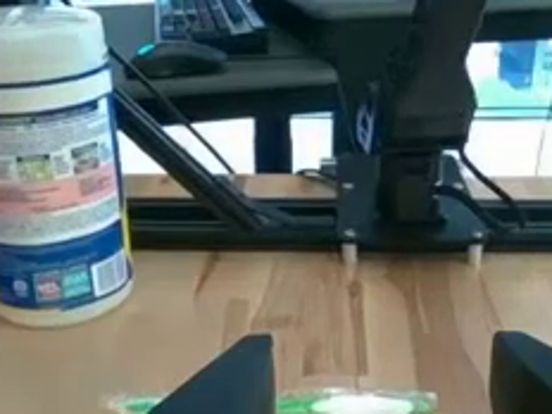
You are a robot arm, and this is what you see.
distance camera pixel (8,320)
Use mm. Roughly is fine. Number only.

566

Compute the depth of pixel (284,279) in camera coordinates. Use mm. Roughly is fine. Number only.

618

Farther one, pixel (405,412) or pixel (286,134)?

pixel (286,134)

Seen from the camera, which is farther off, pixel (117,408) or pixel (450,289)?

pixel (450,289)

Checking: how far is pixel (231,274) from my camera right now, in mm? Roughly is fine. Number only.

629

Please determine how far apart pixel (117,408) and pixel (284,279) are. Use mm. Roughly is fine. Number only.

189

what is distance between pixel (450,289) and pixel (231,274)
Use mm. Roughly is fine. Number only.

176

